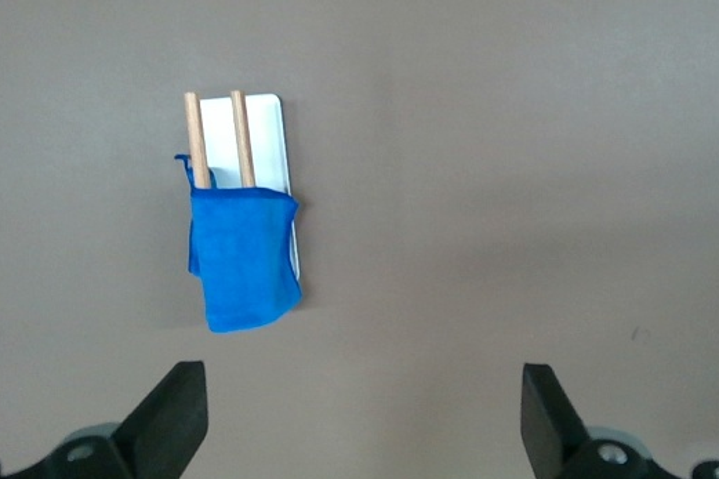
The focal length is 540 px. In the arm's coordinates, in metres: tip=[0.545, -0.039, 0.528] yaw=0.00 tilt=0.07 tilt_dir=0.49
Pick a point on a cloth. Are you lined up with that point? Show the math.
Cloth: at (242, 225)
Spot straight below the gripper: (365, 219)
Offset right in the image ~ -0.132 m
Offset up in the image ~ 0.010 m
Image right, in the arm's axes = (cos(yaw), sin(yaw)) = (cos(0.00), sin(0.00)) = (1.000, 0.000)
Image up, in the arm's axes = (-sin(yaw), cos(yaw)) = (0.000, 1.000)
Move = offset right * image right + offset up * image up = -0.132 * (1.000, 0.000) + 0.010 * (0.000, 1.000) = (-0.132, 0.010) m
Target = tip + move = (0.545, -0.039) + (-0.132, 0.010) = (0.413, -0.029) m
Distance to move = sqrt((-0.132)**2 + 0.010**2) = 0.132 m
Lined up (within 0.02 m)? 0.132 >= 0.02, so no
